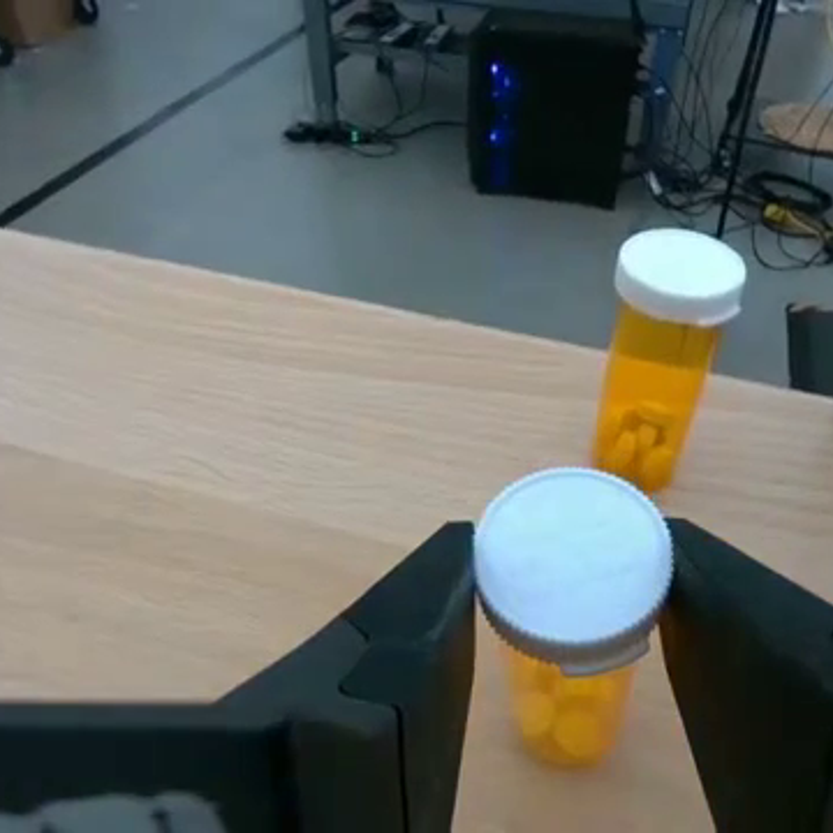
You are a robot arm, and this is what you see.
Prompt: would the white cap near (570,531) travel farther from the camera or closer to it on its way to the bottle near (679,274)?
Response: farther

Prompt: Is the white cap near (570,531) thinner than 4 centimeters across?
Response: Yes

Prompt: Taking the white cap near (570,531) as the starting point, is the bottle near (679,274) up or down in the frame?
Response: up

